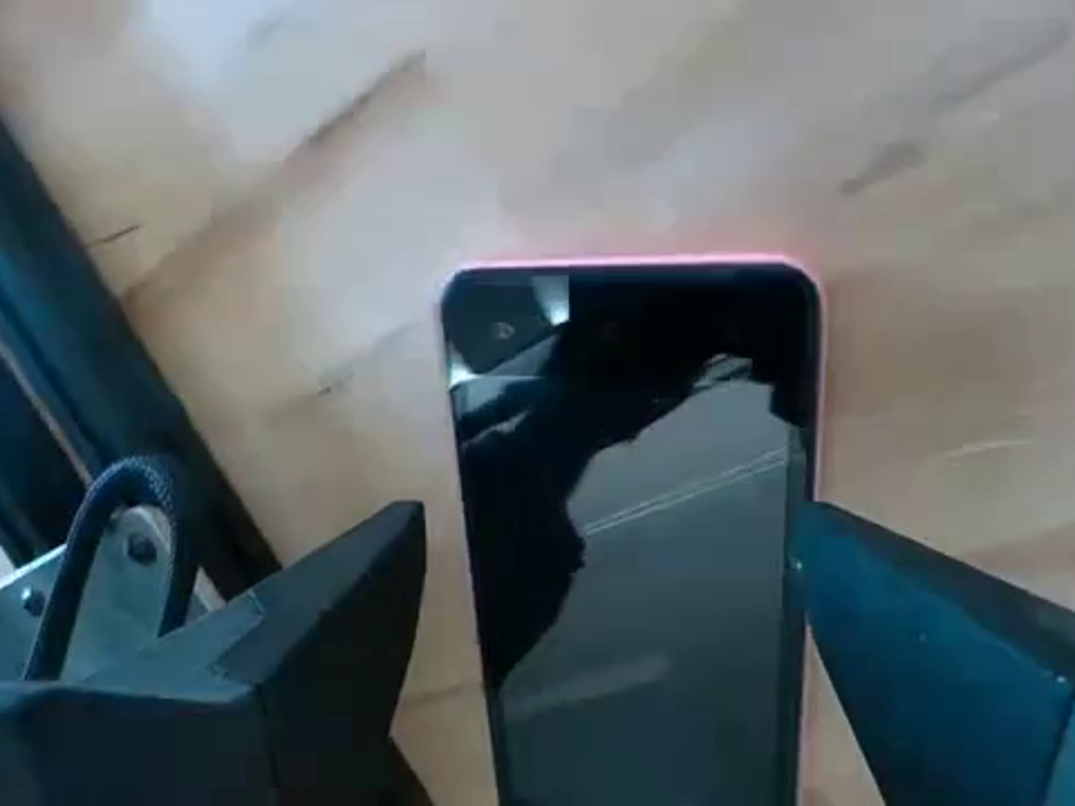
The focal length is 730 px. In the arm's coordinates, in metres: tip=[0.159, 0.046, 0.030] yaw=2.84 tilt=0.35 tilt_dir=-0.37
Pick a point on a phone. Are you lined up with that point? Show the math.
Phone: pixel (628, 469)
Going straight down, the gripper lands at: (641, 471)
Offset right in the picture: about -0.002 m
Offset up in the picture: about 0.000 m
Picture right, in the arm's axes = (cos(yaw), sin(yaw)) = (cos(2.84), sin(2.84)) = (-0.955, 0.297)
Picture up, in the arm's axes = (-sin(yaw), cos(yaw)) = (-0.297, -0.955)
Move = offset right * picture right + offset up * picture up = -0.002 * (-0.955, 0.297) + 0.000 * (-0.297, -0.955) = (0.002, -0.001) m
Target = tip + move = (0.159, 0.046) + (0.002, -0.001) = (0.161, 0.045) m
Distance to move = sqrt(0.002^2 + (-0.001)^2) = 0.002 m
Lined up (within 0.02 m)? 0.002 < 0.02, so yes
